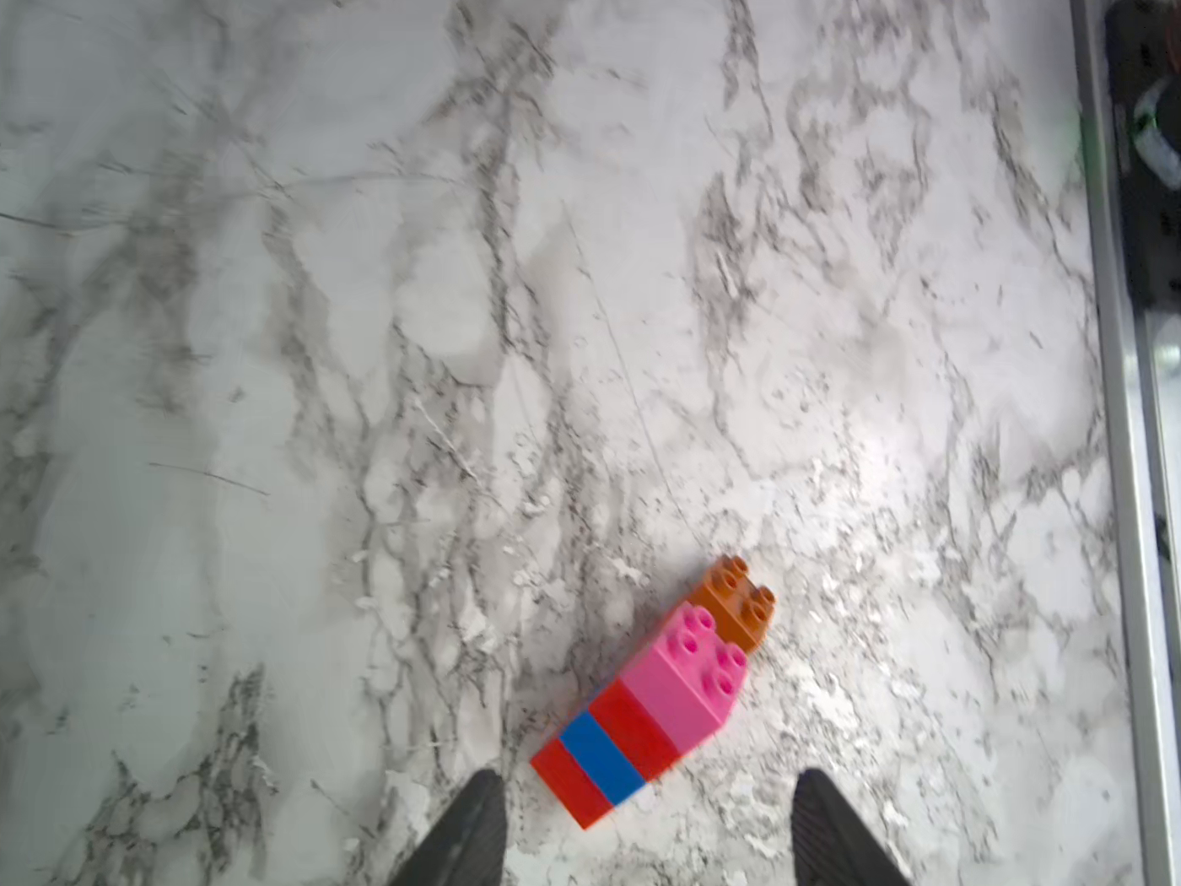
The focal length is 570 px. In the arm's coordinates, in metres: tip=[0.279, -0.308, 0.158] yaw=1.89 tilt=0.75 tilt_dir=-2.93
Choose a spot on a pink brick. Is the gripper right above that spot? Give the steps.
Pink brick: at (686, 674)
Going straight down, the gripper lands at: (612, 724)
Error right in the picture ≈ 0.023 m
Error up in the picture ≈ 0.015 m
Picture right, in the arm's axes = (cos(yaw), sin(yaw)) = (cos(1.89), sin(1.89)) = (-0.314, 0.949)
Picture up, in the arm's axes = (-sin(yaw), cos(yaw)) = (-0.949, -0.314)
Move = error right × picture right + error up × picture up = 0.023 × (-0.314, 0.949) + 0.015 × (-0.949, -0.314) = (-0.021, 0.017) m
Target = tip + move = (0.279, -0.308) + (-0.021, 0.017) = (0.258, -0.291) m
Distance to move = √((-0.021)² + 0.017²) = 0.027 m
Lined up (within 0.02 m)? 0.027 ≥ 0.02, so no
